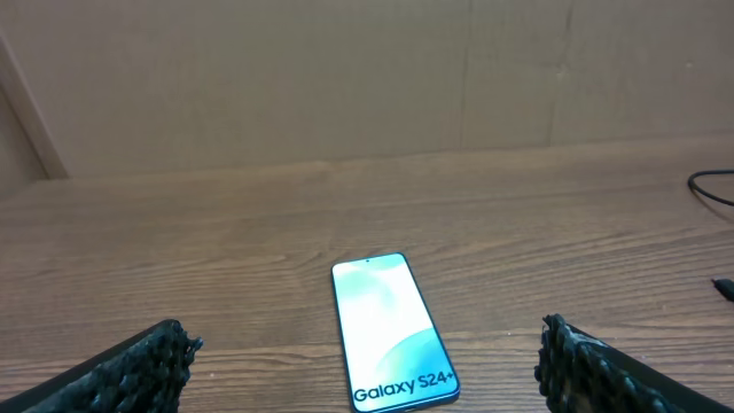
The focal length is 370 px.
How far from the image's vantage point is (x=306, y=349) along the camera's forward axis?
30.0 cm

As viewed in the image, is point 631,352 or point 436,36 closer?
point 631,352

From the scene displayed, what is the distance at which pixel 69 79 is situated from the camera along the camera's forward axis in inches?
21.96

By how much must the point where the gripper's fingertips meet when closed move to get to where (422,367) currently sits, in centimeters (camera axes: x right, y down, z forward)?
(4.0, 8.1, 17.1)

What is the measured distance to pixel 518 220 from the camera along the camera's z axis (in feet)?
1.419

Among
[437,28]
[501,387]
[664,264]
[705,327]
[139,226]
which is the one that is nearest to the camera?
[501,387]

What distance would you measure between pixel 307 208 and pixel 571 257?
0.312m

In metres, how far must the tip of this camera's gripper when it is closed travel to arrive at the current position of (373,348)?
0.202

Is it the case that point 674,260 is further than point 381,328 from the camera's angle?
Yes

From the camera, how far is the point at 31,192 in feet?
1.979

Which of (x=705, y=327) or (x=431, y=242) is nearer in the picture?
(x=705, y=327)

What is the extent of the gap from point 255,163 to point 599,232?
1.662 feet

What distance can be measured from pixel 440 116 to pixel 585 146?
24.3cm

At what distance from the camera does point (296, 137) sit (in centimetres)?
60.9

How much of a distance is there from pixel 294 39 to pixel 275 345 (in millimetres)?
427

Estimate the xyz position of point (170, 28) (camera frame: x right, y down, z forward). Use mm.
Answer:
(-282, -255, 527)

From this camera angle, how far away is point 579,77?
572 millimetres

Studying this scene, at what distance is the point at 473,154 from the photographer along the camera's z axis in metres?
0.606

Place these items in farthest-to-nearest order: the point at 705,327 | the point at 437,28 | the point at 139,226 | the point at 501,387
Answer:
the point at 437,28 → the point at 139,226 → the point at 705,327 → the point at 501,387

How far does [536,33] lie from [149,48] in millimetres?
565

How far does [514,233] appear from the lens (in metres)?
0.413

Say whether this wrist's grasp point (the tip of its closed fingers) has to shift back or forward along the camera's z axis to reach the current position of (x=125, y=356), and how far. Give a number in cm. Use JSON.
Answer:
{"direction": "back", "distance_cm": 2.2}

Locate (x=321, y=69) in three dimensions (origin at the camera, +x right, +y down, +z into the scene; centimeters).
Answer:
(-6.9, -20.7, 55.9)

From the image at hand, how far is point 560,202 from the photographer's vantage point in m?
0.461

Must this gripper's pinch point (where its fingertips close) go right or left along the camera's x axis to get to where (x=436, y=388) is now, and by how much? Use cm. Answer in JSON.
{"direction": "right", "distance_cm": 4.7}

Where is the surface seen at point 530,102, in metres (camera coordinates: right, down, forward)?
(0.258, -0.166, 0.590)

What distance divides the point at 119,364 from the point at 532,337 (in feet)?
0.961
